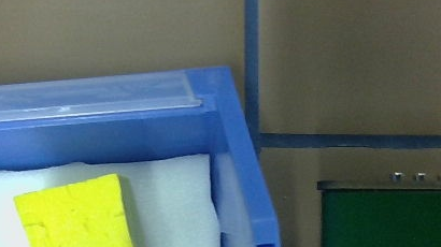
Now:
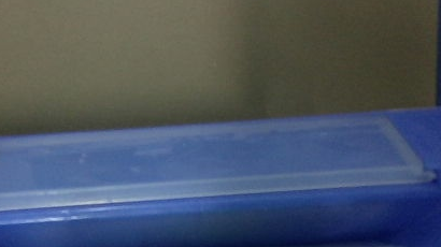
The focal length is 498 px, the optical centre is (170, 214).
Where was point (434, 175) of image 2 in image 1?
[201, 101]
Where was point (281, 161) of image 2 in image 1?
[116, 96]
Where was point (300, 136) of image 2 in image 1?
[132, 84]
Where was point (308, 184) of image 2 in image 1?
[129, 107]
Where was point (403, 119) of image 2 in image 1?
[195, 73]
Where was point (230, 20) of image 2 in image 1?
[109, 19]
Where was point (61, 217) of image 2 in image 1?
out of view
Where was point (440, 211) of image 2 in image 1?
[213, 125]
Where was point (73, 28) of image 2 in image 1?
[8, 26]
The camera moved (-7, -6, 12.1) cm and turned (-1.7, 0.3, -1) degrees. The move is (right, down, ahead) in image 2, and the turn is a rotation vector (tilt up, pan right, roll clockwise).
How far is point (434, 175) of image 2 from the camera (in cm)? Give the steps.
In image 1: (201, 101)
Lens distortion: small
Without the rotation = (201, 101) rotated by (1.7, -0.3, 1) degrees = (201, 86)
Parallax in x = 201 - 434 = -233 px
Pixels from centre = 201 - 170 = 31 px
Depth = (focal length * move right - pixels from centre * move ahead) / parallax = (498 * (-7) - 31 * 12.1) / (-233) = (-3486 - 375.1) / (-233) = -3861.1 / (-233) = 16.6 cm
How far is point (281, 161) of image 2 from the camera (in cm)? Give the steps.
In image 1: (116, 96)
Lens distortion: small
Without the rotation = (116, 96) rotated by (1.7, -0.3, 1) degrees = (115, 79)
Parallax in x = 115 - 281 = -166 px
Pixels from centre = 115 - 170 = -55 px
Depth = (focal length * move right - pixels from centre * move ahead) / parallax = (498 * (-7) - (-55) * 12.1) / (-166) = (-3486 - (-665.5)) / (-166) = -2820.5 / (-166) = 17.0 cm
